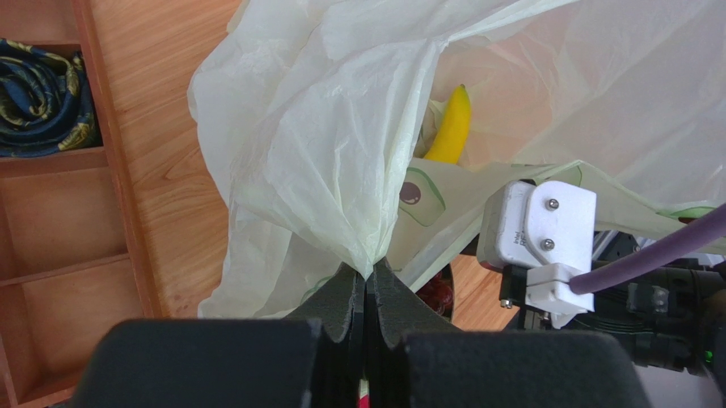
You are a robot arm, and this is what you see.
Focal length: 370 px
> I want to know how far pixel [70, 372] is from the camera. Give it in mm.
290 millimetres
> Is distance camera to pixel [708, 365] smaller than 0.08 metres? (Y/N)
N
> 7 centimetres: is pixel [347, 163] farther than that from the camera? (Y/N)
Y
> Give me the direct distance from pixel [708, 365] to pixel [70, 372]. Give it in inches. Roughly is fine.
17 inches
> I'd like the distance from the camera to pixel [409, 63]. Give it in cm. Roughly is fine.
13 centimetres
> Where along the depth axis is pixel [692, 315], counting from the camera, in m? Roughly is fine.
0.19 metres
